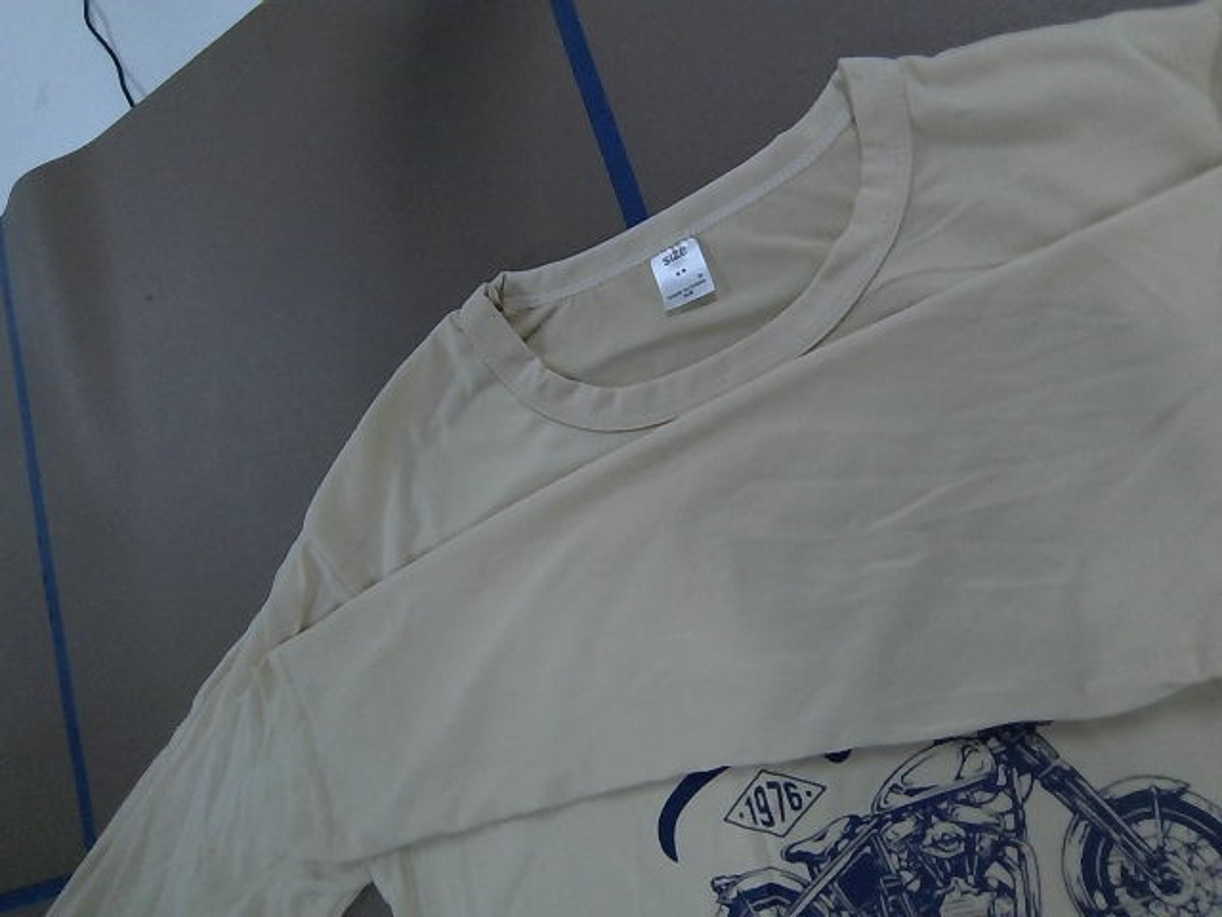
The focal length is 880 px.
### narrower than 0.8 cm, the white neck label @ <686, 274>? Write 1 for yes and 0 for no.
0

